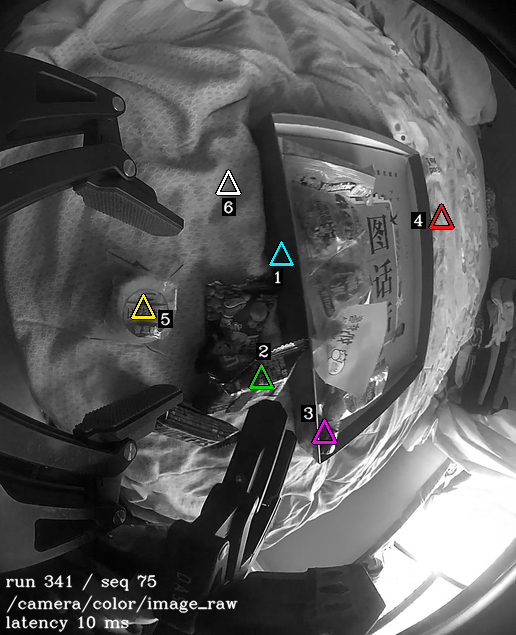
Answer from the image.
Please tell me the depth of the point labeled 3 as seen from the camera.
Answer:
About 0.212 metres
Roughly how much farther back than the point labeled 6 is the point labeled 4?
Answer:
About 0.187 metres
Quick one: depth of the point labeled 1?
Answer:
About 0.150 metres
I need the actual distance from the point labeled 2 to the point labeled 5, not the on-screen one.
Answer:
About 0.081 metres
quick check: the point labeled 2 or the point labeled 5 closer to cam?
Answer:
The point labeled 5
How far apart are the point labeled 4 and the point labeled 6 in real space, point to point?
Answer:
About 0.435 metres
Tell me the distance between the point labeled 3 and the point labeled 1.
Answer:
About 0.175 metres
